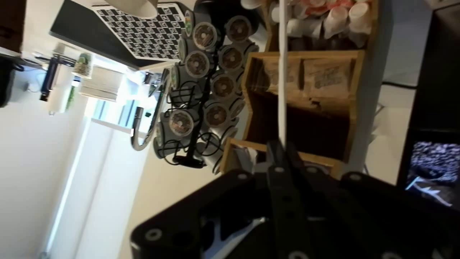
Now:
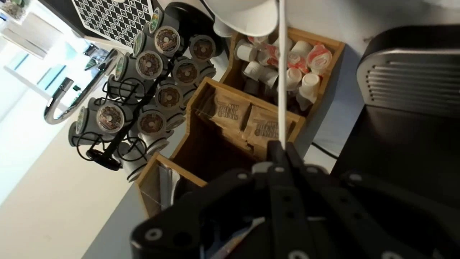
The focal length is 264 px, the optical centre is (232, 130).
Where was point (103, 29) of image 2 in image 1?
[151, 52]
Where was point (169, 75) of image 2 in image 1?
[217, 68]
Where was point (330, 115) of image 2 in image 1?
[397, 44]
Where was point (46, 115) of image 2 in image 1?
[133, 144]
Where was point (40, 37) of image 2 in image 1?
[108, 83]
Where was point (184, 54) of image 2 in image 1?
[224, 43]
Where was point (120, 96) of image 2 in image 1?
[183, 103]
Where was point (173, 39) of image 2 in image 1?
[210, 32]
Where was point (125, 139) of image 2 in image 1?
[199, 137]
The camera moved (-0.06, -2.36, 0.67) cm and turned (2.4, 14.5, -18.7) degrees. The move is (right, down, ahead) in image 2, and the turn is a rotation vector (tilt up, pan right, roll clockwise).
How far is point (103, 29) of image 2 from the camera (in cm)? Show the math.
Same point in image 1: (151, 52)
Lens distortion: small
With the camera's turn undone = (151, 52) rotated by (-2.4, -14.5, 18.7) degrees = (105, 21)
Disparity in y = 21 - 29 = -8 px, too small to triangulate
Estimated depth: about 74.3 cm
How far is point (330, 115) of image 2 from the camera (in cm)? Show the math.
Same point in image 1: (397, 44)
Lens distortion: small
With the camera's turn undone = (397, 44) rotated by (-2.4, -14.5, 18.7) degrees = (329, 105)
Disparity in y = 105 - 115 = -10 px
Pixels from centre = 105 - 130 = -25 px
Depth = (focal length * move down - pixels from centre * move ahead) / disparity = (264 * (-2.36) - (-25) * 0.67) / (-10) = (-623.04 - (-16.75)) / (-10) = -606.29 / (-10) = 60.6 cm
